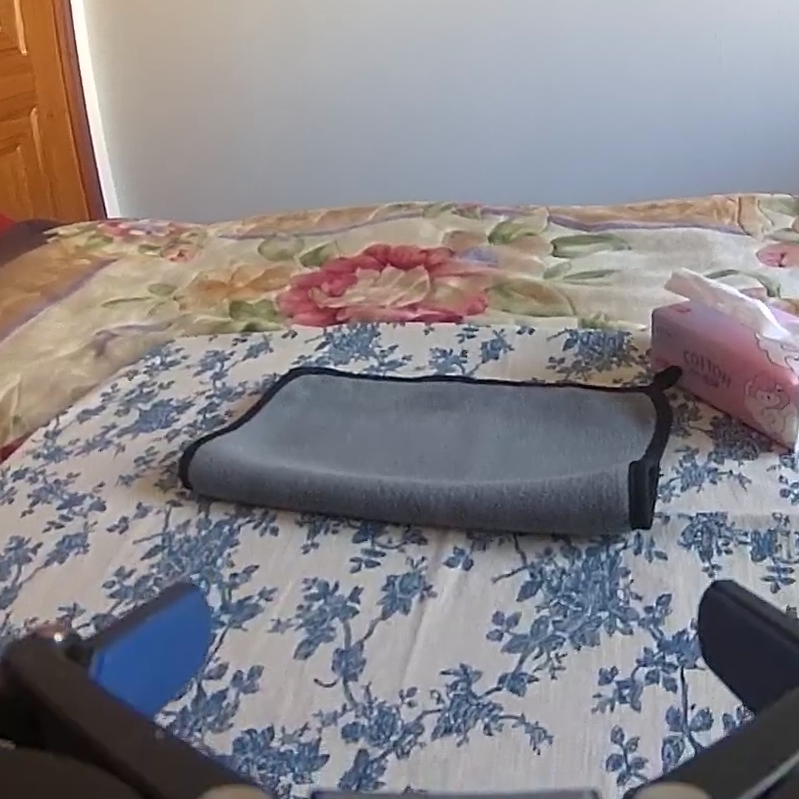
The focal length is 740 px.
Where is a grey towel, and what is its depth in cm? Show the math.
Pixel: (406, 450)
Endpoints: (190, 446), (660, 456)
Apparent span = √((660 - 190)² + (456 - 446)²) = 470 px
Physical span ≈ 30.5 cm
Distance from the camera = focal length · physical span / apparent span = 740 · 30.5 / 470 = 48.0 cm
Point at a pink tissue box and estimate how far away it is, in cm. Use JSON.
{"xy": [795, 396], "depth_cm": 44.4}
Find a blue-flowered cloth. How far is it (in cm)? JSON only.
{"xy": [373, 658], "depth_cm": 33.9}
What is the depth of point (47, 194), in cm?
177.3
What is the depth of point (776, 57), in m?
1.468
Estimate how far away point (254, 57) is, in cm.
174.5
